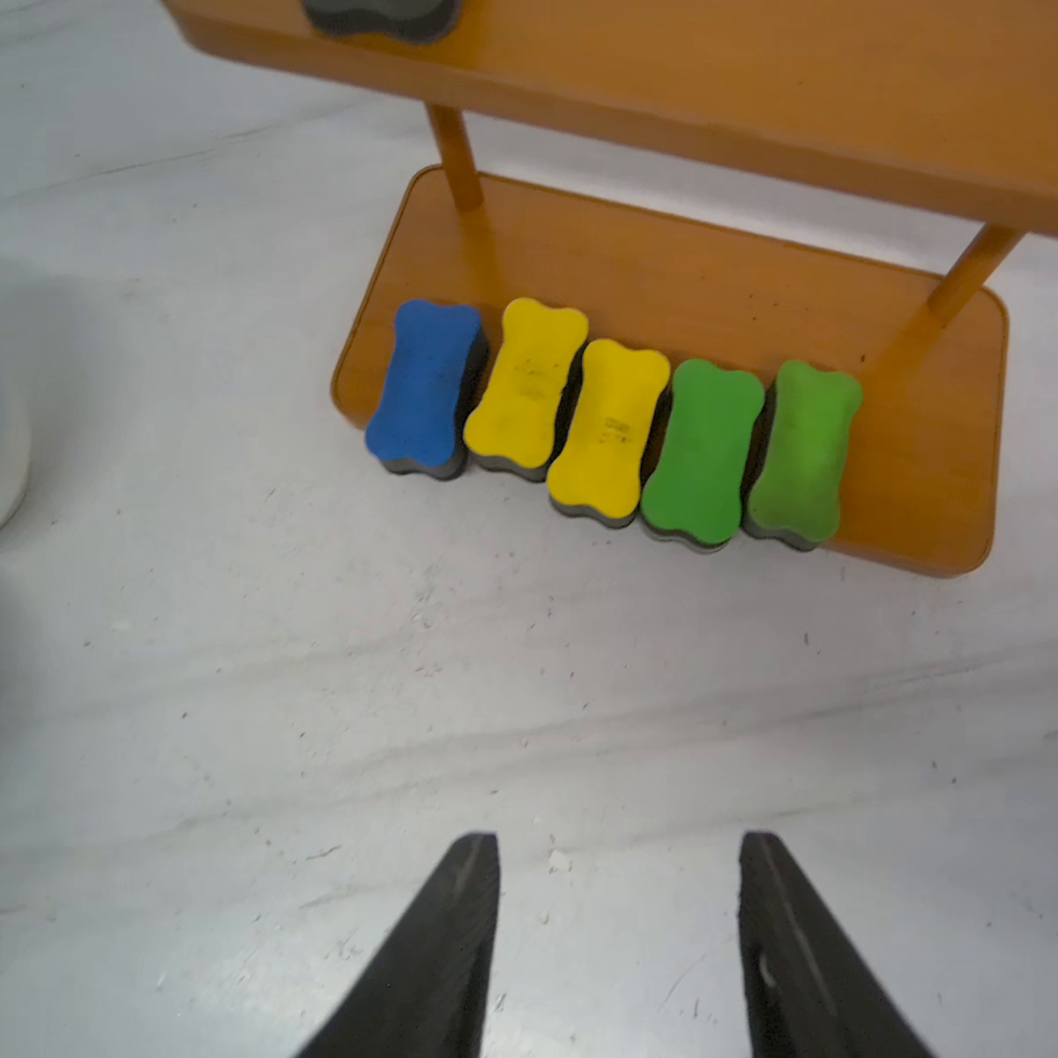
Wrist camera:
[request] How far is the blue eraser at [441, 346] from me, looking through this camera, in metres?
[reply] approximately 0.252 metres
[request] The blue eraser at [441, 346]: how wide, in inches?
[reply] approximately 1.4 inches
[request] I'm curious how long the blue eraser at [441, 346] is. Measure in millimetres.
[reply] approximately 70 millimetres
